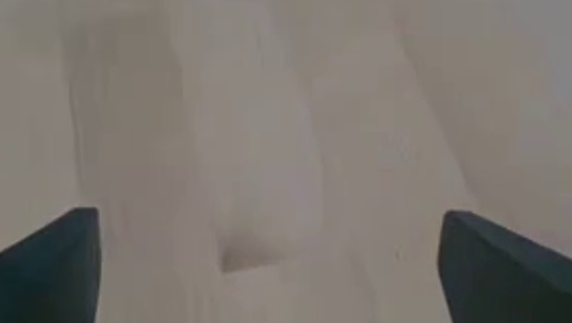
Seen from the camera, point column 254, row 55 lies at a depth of 0.277m.
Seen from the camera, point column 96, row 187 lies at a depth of 0.243m.
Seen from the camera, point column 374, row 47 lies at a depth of 0.281m.
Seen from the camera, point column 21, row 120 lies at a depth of 0.258m.
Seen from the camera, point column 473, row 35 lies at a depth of 0.285m.
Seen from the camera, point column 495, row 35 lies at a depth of 0.286m.
